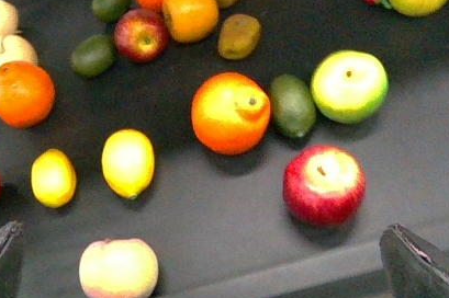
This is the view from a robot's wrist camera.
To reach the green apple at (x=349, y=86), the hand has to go right.
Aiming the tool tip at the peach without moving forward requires 0.052 meters to the left and 0.260 meters down.
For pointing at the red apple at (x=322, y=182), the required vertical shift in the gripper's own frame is down.
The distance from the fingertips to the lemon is 0.427 meters.
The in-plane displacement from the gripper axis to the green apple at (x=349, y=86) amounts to 0.200 meters to the right and 0.121 meters down.
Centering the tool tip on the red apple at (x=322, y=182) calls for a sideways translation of 0.147 meters to the right.
